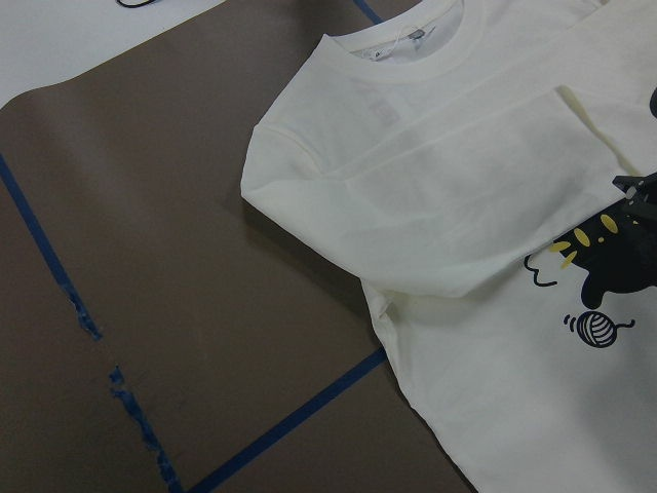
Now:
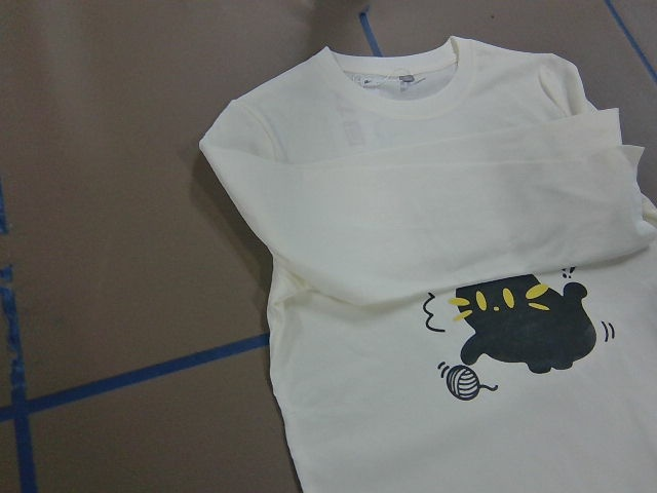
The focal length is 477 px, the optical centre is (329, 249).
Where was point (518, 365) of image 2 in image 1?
[647, 290]
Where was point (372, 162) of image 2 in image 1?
[416, 136]
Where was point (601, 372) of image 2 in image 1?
out of view
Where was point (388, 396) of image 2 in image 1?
[525, 370]
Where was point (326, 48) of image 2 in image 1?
[325, 36]
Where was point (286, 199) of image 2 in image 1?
[347, 207]
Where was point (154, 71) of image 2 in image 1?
[170, 127]
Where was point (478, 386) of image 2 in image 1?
[614, 327]
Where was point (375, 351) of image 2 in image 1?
[494, 329]
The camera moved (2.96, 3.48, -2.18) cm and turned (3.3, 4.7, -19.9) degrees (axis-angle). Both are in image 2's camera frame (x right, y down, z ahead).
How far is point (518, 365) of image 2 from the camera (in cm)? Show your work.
In image 1: (647, 290)
Lens distortion: small
Without the rotation = (647, 290) rotated by (-3.3, -4.7, 19.9) degrees = (562, 411)
Shift in y = 411 − 365 = 46 px
Pixels from centre = 411 − 249 = 162 px
Depth = (focal length × move down − pixels from centre × move ahead) / shift = (477 × 3.48 − 162 × (-2.18)) / 46 = (1659.96 − (-353.16)) / 46 = 2013.12 / 46 = 43.8 cm
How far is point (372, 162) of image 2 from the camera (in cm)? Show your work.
In image 1: (416, 136)
Lens distortion: small
Without the rotation = (416, 136) rotated by (-3.3, -4.7, 19.9) degrees = (404, 194)
Shift in x = 404 − 372 = 32 px
Pixels from centre = 404 − 329 = 75 px
Depth = (focal length × move right − pixels from centre × move ahead) / shift = (477 × 2.96 − 75 × (-2.18)) / 32 = (1411.92 − (-163.5)) / 32 = 1575.42 / 32 = 49.2 cm
